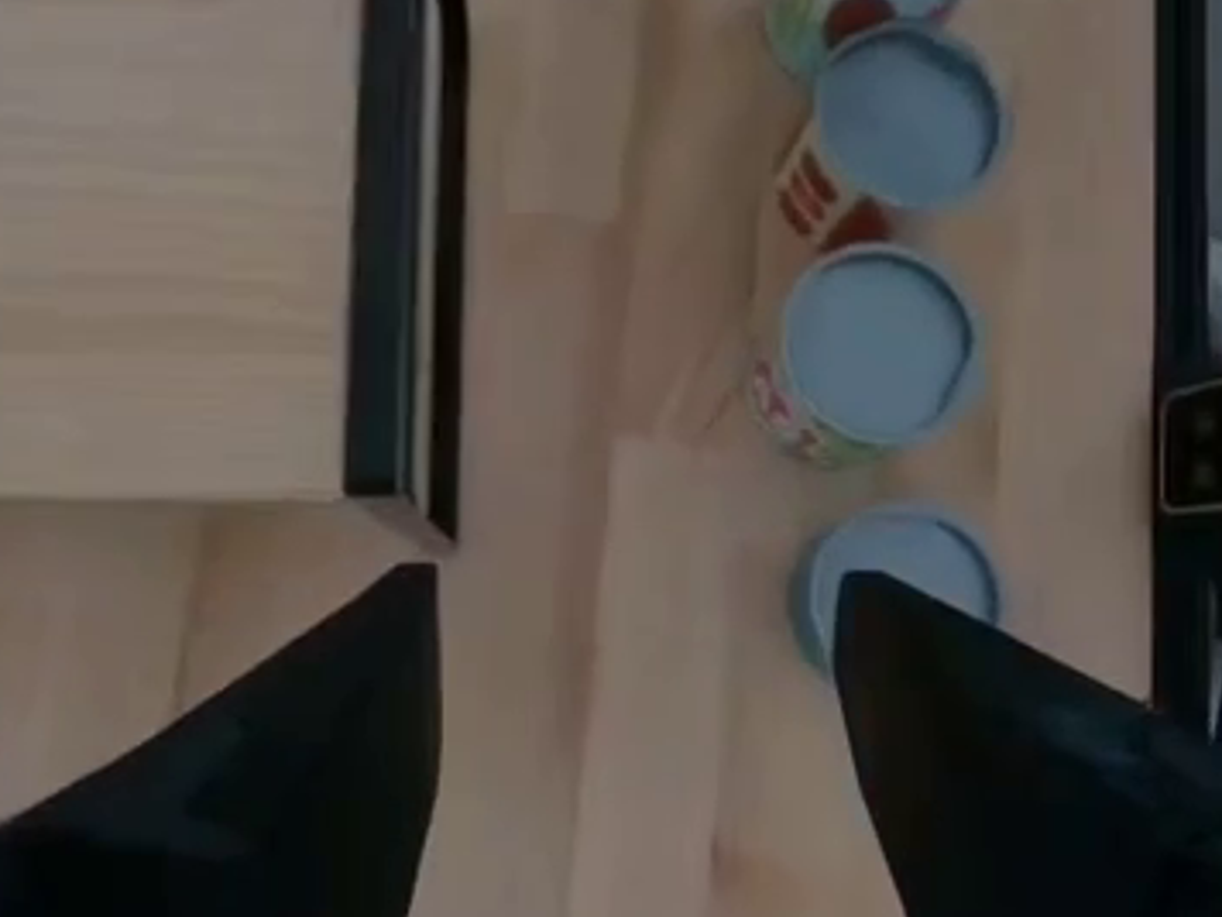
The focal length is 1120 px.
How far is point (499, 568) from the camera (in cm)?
38.6
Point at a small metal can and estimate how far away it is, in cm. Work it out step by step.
Position in the image: (901, 142)
Edges: (773, 192), (986, 74)
Apparent span = √((986 − 773)² + (192 − 74)²) = 244 px
True span ≈ 8.0 cm
Distance from the camera = focal length × true span ÷ apparent span = 1120 × 8.0 ÷ 244 = 36.7 cm
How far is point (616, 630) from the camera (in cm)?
38.4
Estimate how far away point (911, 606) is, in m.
0.10
